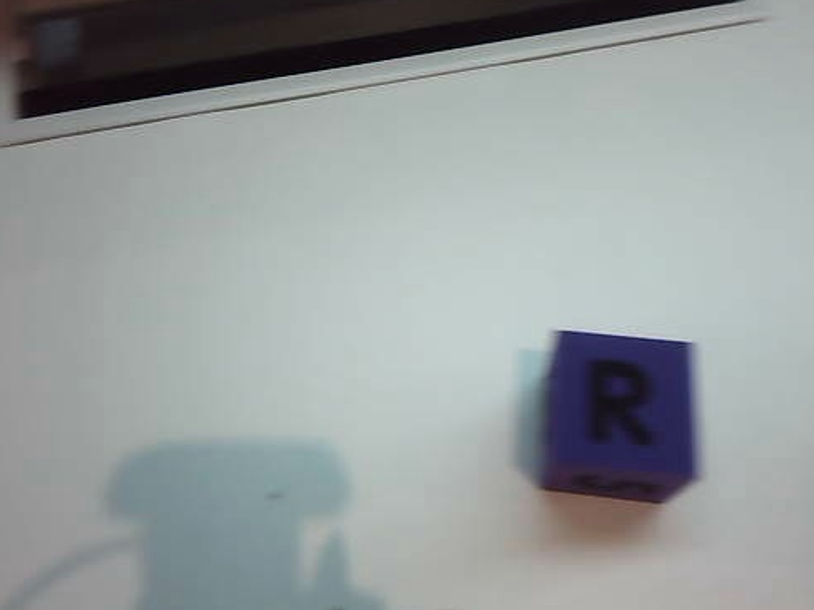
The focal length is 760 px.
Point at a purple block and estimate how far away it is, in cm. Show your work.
Pixel: (620, 400)
Edge pixels: (547, 410), (690, 424)
Span in the image = √((690 - 547)² + (424 - 410)²) = 144 px
True span ≈ 4.9 cm
Depth = focal length × true span / span in the image = 760 × 4.9 / 144 = 25.9 cm
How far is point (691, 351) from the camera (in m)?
0.27
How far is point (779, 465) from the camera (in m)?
0.31
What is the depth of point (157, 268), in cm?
34.1
